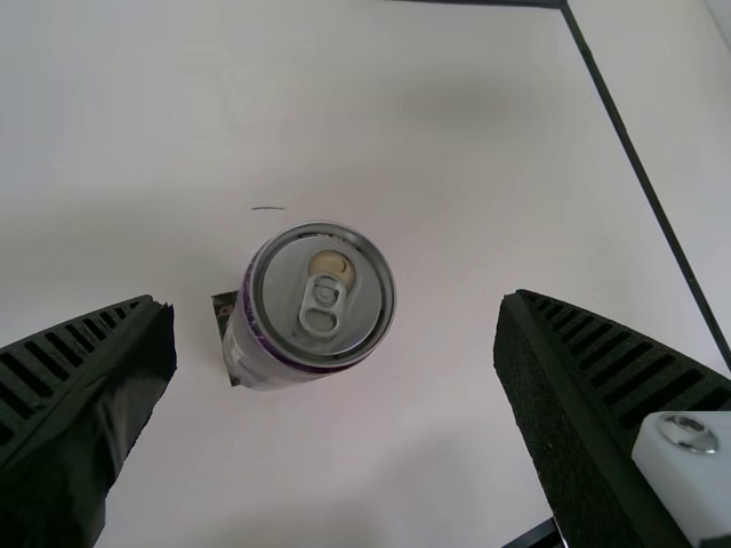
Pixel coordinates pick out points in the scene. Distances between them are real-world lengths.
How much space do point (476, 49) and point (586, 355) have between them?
437 mm

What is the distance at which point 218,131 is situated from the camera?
1.075 ft

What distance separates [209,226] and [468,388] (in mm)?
223

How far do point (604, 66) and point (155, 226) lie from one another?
51.6 cm

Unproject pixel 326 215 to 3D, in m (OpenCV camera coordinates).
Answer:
(-0.030, -0.039, 0.338)

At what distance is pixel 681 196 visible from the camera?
1.625ft

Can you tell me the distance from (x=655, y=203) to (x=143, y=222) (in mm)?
495

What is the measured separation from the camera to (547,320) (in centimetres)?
10.3

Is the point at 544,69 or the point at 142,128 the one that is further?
the point at 544,69

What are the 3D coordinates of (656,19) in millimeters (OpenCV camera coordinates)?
(384, -327, 583)

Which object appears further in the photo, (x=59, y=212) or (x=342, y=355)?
(x=59, y=212)

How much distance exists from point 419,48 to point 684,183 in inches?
13.51

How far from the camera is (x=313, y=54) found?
0.38m

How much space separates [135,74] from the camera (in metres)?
0.32

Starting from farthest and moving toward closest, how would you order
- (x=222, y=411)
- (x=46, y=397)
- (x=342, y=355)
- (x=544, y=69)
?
1. (x=544, y=69)
2. (x=222, y=411)
3. (x=342, y=355)
4. (x=46, y=397)

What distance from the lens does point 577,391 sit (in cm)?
8.1

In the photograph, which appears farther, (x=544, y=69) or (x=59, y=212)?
(x=544, y=69)

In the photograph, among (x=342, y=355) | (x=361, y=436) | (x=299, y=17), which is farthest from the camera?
(x=299, y=17)

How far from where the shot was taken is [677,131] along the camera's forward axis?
52.8 centimetres

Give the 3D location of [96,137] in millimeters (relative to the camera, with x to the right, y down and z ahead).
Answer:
(-181, -87, 296)

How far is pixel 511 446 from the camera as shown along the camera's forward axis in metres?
0.34

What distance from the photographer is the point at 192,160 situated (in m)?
0.32

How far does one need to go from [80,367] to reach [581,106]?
52.6 cm
